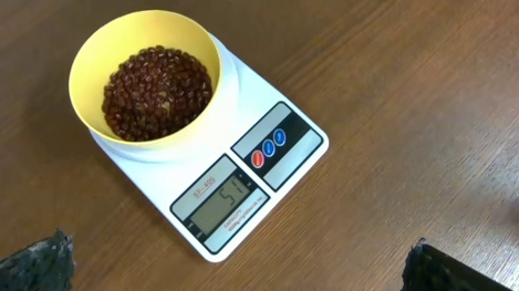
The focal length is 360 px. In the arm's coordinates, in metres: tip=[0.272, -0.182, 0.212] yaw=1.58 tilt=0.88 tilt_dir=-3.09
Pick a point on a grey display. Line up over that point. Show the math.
Grey display: at (220, 205)
Where the gripper would land: (254, 285)
Gap right in the image ≈ -0.027 m
Gap up in the image ≈ 0.062 m
Image right, in the arm's axes = (cos(yaw), sin(yaw)) = (cos(1.58), sin(1.58)) = (-0.009, 1.000)
Image up, in the arm's axes = (-sin(yaw), cos(yaw)) = (-1.000, -0.009)
Move = gap right × image right + gap up × image up = -0.027 × (-0.009, 1.000) + 0.062 × (-1.000, -0.009) = (-0.062, -0.028) m
Goal = tip + move = (0.272, -0.182) + (-0.062, -0.028) = (0.210, -0.210) m
Length of the move = √((-0.062)² + (-0.028)²) = 0.068 m
Already lined up (within 0.02 m)? 0.068 ≥ 0.02, so no
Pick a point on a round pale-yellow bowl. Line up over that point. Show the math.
Round pale-yellow bowl: at (87, 55)
Where the gripper would land: (254, 285)
Gap right in the image ≈ -0.134 m
Gap up in the image ≈ 0.171 m
Image right, in the arm's axes = (cos(yaw), sin(yaw)) = (cos(1.58), sin(1.58)) = (-0.009, 1.000)
Image up, in the arm's axes = (-sin(yaw), cos(yaw)) = (-1.000, -0.009)
Move = gap right × image right + gap up × image up = -0.134 × (-0.009, 1.000) + 0.171 × (-1.000, -0.009) = (-0.170, -0.136) m
Goal = tip + move = (0.272, -0.182) + (-0.170, -0.136) = (0.102, -0.318) m
Length of the move = √((-0.170)² + (-0.136)²) = 0.218 m
Already lined up (within 0.02 m)? 0.218 ≥ 0.02, so no
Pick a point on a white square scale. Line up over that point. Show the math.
White square scale: at (242, 89)
Where the gripper would land: (254, 285)
Gap right in the image ≈ -0.009 m
Gap up in the image ≈ 0.171 m
Image right, in the arm's axes = (cos(yaw), sin(yaw)) = (cos(1.58), sin(1.58)) = (-0.009, 1.000)
Image up, in the arm's axes = (-sin(yaw), cos(yaw)) = (-1.000, -0.009)
Move = gap right × image right + gap up × image up = -0.009 × (-0.009, 1.000) + 0.171 × (-1.000, -0.009) = (-0.171, -0.011) m
Goal = tip + move = (0.272, -0.182) + (-0.171, -0.011) = (0.101, -0.193) m
Length of the move = √((-0.171)² + (-0.011)²) = 0.171 m
Already lined up (within 0.02 m)? 0.171 ≥ 0.02, so no
